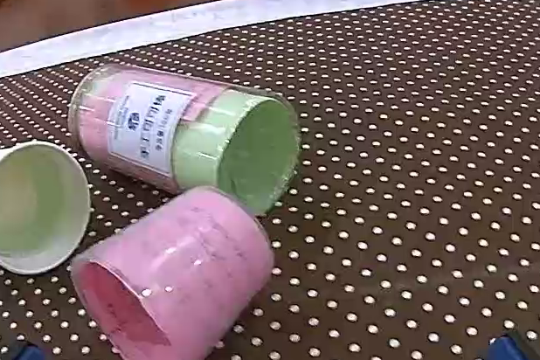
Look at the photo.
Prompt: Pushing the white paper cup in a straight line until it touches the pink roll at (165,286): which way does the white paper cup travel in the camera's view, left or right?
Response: Right

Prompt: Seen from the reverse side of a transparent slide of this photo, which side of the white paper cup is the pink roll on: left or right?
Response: Left

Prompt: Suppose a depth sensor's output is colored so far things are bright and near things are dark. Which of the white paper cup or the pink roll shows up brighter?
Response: The white paper cup

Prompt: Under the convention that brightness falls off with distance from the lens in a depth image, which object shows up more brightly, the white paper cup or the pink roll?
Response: The pink roll

